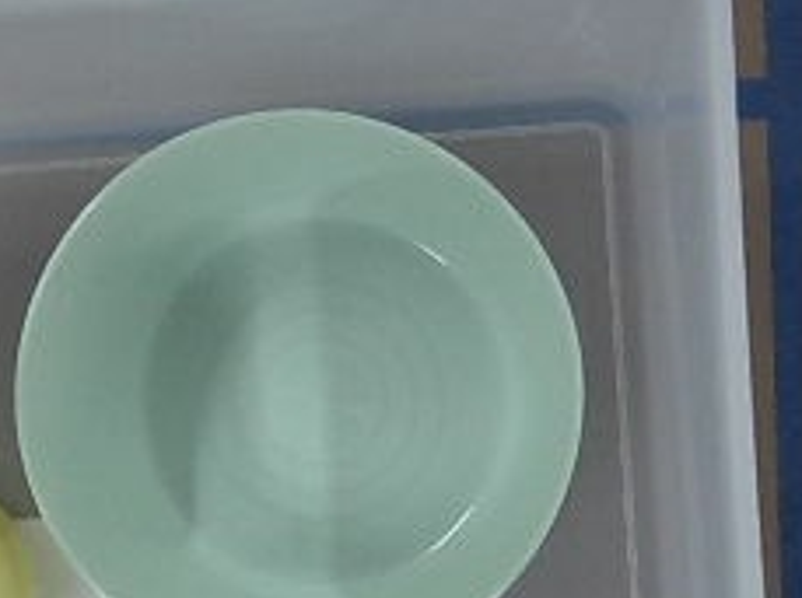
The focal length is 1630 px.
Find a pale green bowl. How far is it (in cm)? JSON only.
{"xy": [299, 375], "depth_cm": 38.4}
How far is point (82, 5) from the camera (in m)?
0.296
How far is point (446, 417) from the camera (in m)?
0.381
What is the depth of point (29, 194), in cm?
39.1
